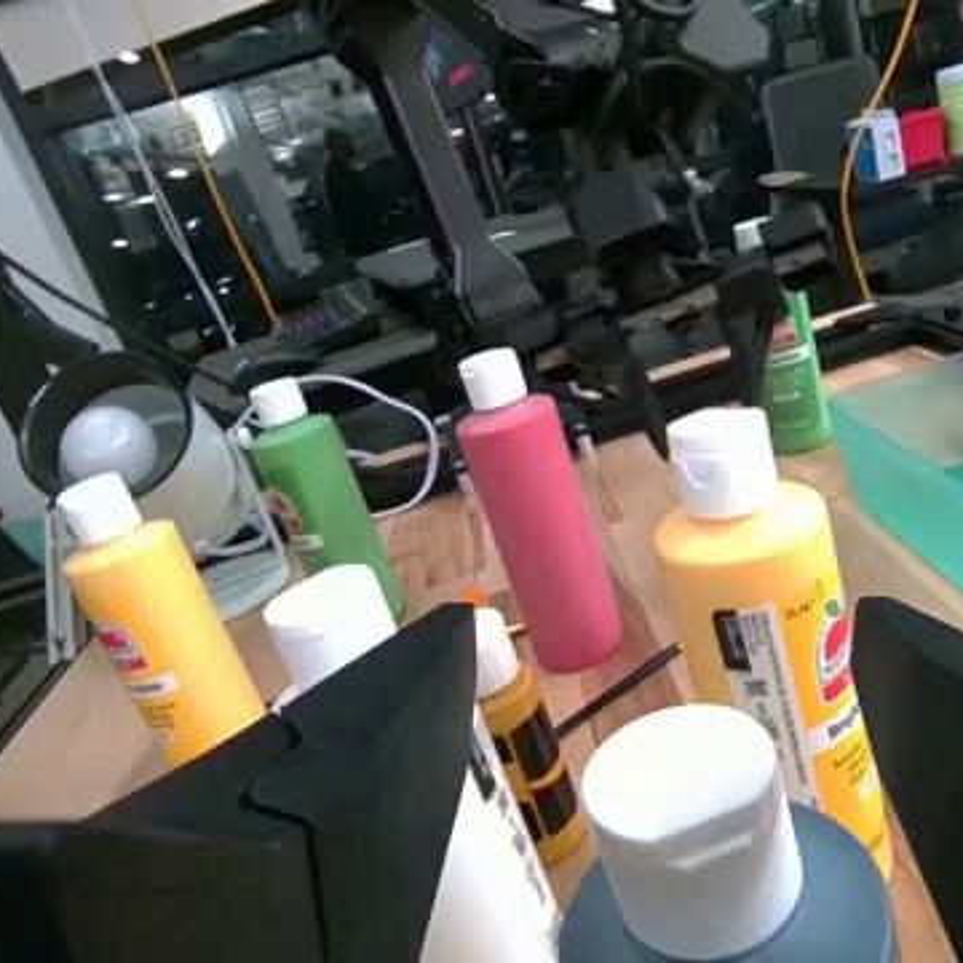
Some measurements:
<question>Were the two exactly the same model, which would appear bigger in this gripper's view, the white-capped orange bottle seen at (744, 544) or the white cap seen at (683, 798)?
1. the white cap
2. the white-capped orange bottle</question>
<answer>1</answer>
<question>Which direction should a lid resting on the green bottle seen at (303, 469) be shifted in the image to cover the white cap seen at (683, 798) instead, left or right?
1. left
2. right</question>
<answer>2</answer>
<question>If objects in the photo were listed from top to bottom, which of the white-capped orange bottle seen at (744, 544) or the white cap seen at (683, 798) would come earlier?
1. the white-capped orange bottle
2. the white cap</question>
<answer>1</answer>
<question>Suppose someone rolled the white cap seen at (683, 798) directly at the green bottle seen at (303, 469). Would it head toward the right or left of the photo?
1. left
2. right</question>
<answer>1</answer>
